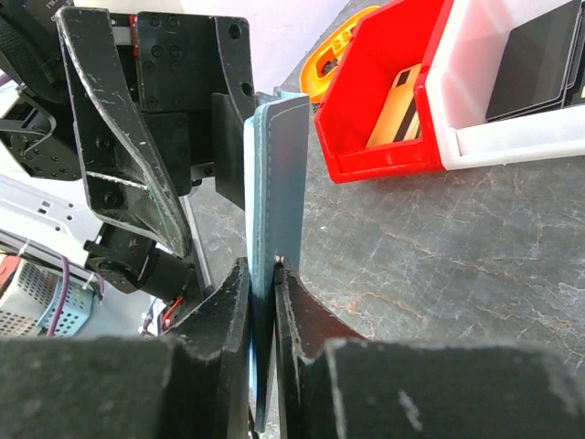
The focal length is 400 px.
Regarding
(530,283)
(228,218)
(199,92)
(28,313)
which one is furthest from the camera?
(28,313)

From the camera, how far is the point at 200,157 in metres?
0.231

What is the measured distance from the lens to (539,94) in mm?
301

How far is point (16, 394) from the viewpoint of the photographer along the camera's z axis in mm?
30

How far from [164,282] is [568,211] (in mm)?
443

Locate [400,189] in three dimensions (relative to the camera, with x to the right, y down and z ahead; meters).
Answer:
(0.099, -0.027, 0.371)

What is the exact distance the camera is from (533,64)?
0.322 m

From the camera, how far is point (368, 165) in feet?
1.201

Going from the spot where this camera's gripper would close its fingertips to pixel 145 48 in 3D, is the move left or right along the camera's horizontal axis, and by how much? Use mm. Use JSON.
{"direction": "left", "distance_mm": 62}

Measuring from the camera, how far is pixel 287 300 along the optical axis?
100 millimetres

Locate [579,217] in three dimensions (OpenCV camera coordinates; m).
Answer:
(0.176, -0.001, 0.253)

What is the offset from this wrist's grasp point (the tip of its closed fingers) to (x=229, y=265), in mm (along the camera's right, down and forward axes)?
(-72, 43, 368)

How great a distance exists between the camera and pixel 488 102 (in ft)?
1.101

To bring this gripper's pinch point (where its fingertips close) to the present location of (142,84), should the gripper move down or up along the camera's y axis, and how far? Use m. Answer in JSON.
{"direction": "up", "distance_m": 0.085}

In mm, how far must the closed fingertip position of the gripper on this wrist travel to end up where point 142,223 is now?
76

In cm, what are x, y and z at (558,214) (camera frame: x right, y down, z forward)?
(17.0, -0.3, 26.3)

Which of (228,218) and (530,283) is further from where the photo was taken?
(228,218)

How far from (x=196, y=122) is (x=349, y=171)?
0.649ft

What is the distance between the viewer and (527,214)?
276 millimetres

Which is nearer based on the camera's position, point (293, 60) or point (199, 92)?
point (199, 92)

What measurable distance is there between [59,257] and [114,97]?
75.4 cm

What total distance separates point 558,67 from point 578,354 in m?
0.206

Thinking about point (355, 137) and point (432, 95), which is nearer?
point (432, 95)

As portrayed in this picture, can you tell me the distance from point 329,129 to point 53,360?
37.7cm

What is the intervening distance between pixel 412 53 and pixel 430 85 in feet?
0.540

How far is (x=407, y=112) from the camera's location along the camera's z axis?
0.402m

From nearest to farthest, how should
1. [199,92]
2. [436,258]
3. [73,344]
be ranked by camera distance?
1. [73,344]
2. [199,92]
3. [436,258]
